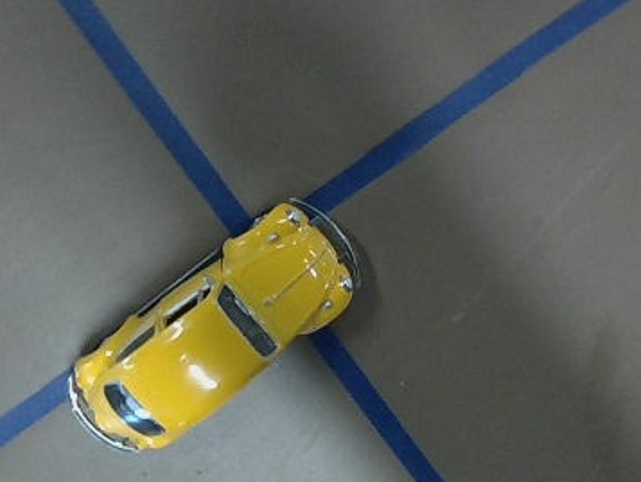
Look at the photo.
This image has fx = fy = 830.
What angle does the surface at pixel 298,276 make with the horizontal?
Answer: About 22°.
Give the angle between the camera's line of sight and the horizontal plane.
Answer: About 79°.
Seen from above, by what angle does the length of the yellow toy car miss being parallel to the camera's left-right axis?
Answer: About 34°.
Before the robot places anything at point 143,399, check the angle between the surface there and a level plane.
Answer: About 23°.
